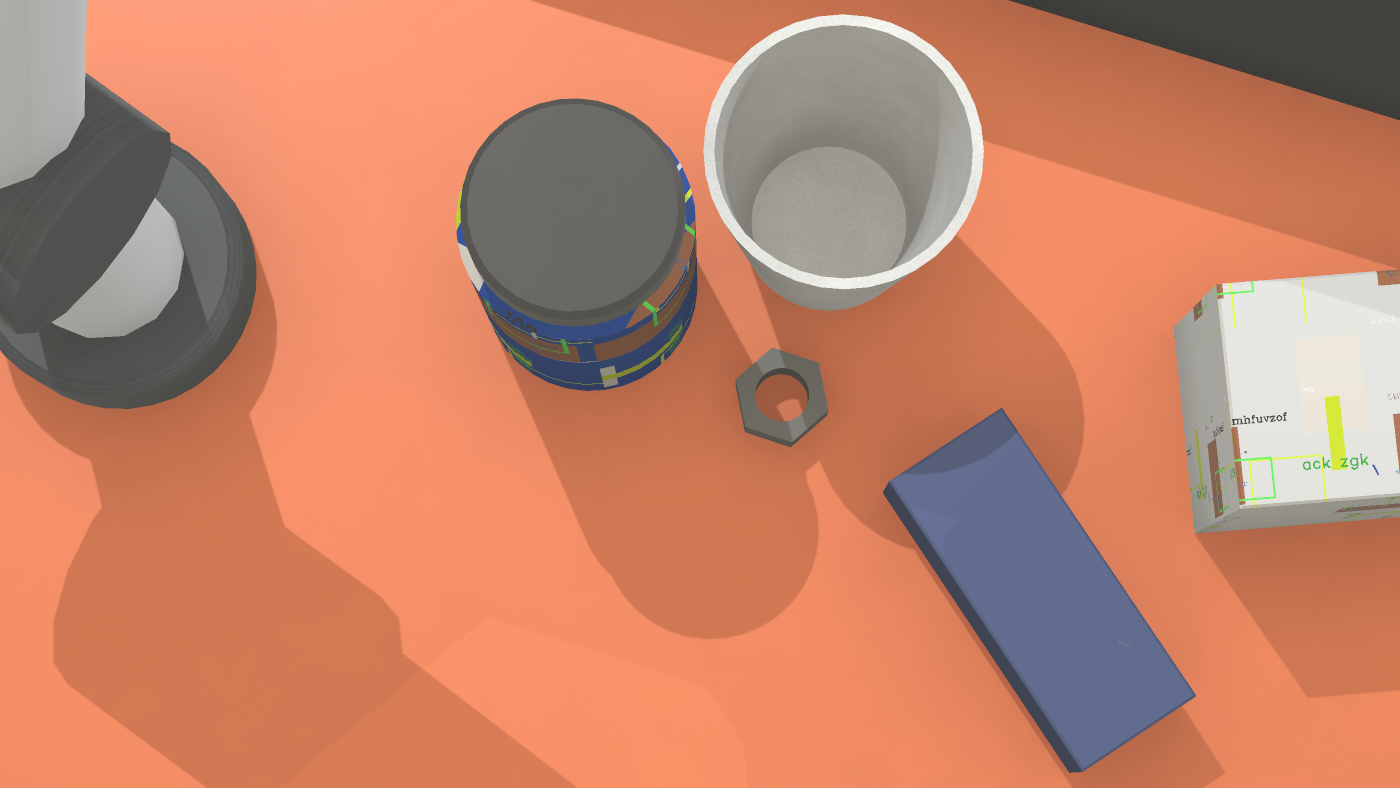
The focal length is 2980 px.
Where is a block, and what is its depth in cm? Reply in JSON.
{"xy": [1037, 592], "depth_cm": 87.3}
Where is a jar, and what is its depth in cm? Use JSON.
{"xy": [580, 243], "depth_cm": 79.3}
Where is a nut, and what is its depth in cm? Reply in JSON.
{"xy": [791, 368], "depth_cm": 90.4}
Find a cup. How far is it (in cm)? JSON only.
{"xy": [842, 157], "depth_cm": 92.2}
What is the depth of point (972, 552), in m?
0.875
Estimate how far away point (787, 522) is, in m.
0.911
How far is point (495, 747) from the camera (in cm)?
90.2
